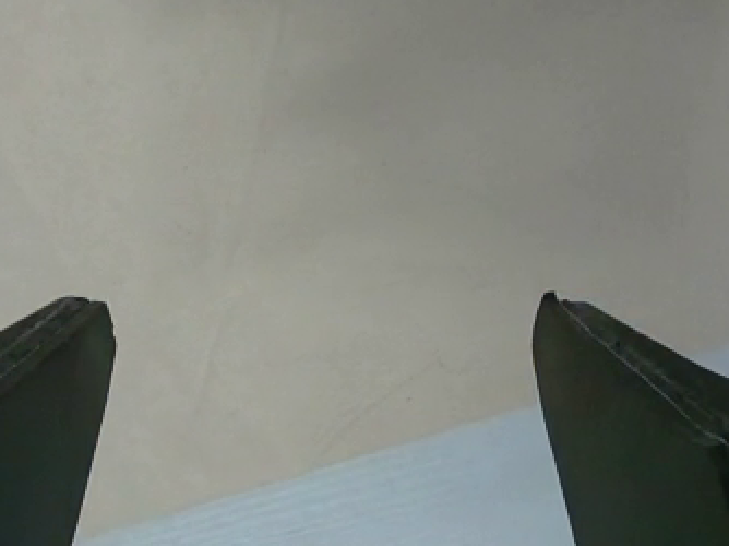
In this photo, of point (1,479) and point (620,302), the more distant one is point (620,302).
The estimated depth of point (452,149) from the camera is 232 mm.
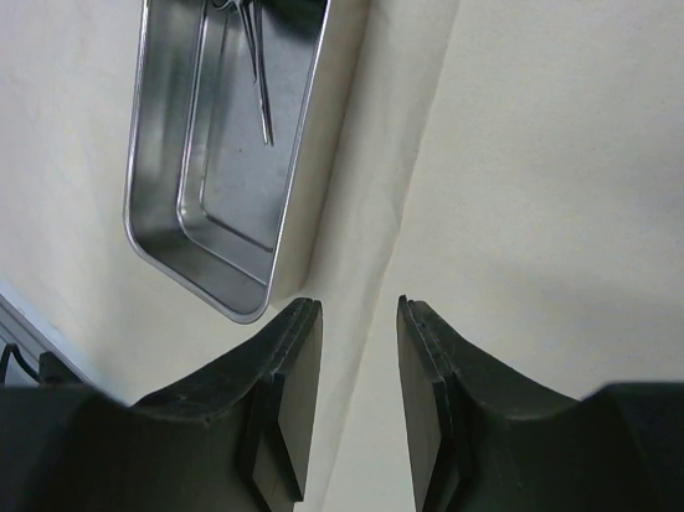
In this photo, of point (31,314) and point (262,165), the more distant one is point (31,314).
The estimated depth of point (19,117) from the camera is 545 mm.
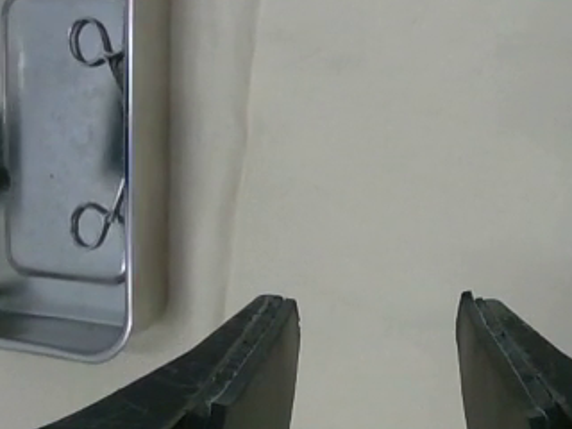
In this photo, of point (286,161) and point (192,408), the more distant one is point (286,161).
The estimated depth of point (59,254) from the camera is 451 mm.
